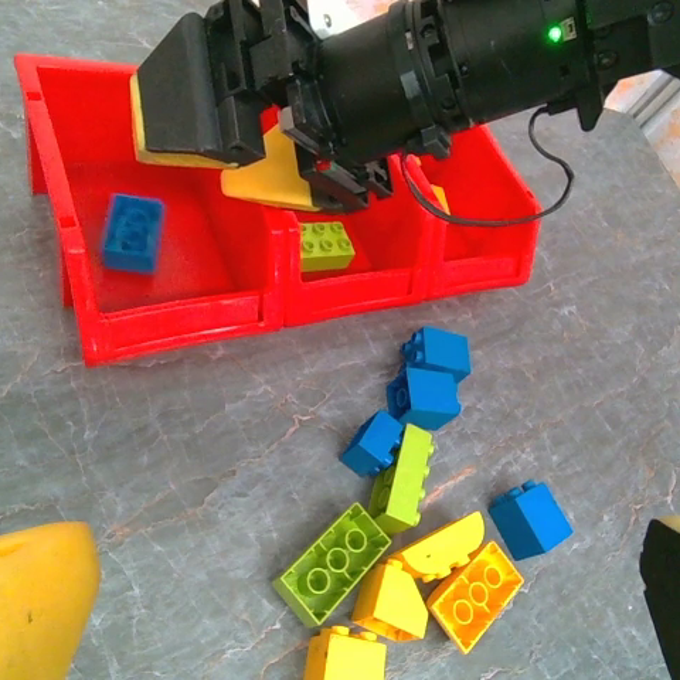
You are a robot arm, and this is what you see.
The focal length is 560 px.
If the aim is to nudge the blue lego seen at column 527, row 516 so it ends up further from the blue brick seen at column 367, row 456, should the gripper contact the blue lego seen at column 527, row 516 on its left or right side from the camera's perspective?
Left

If a robot asked for the leftmost of the long lime green brick seen at column 329, row 570 and the blue lego seen at column 527, row 516 picked the long lime green brick seen at column 329, row 570, did it make a mistake?
No

Going from the bottom of the image toward the top, which do you get to later: the long lime green brick seen at column 329, row 570 or the blue brick seen at column 367, row 456?
The blue brick

